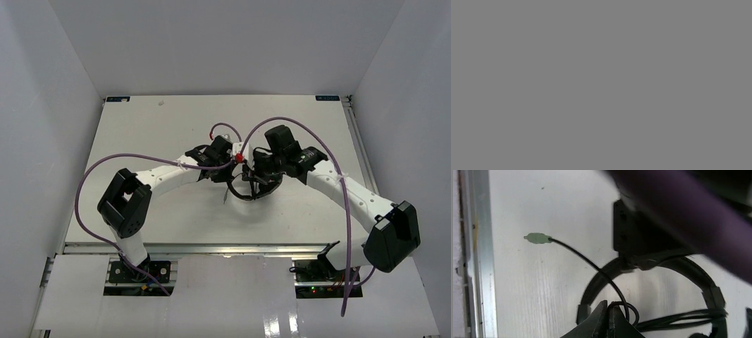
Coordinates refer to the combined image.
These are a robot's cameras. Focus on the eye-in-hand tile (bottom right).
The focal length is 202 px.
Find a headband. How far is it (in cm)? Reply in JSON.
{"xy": [700, 281], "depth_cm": 22.6}
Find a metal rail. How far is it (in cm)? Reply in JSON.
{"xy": [476, 260], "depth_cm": 29.6}
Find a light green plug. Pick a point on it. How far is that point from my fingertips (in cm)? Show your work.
Where the fingertips would meet: pixel (609, 306), depth ≈ 14.9 cm
Light green plug: pixel (538, 239), depth ≈ 30.3 cm
Forward = object depth - fingertip depth = 30.3 - 14.9 = 15.4 cm
Right of the fingertips ≈ -11.4 cm
Down from the fingertips ≈ -8.4 cm
Total distance = √(forward² + right² + down²) = √(15.4² + (-11.4)² + (-8.4)²) = 20.9 cm
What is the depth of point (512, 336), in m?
0.298
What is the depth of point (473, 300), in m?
0.295
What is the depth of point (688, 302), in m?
0.330
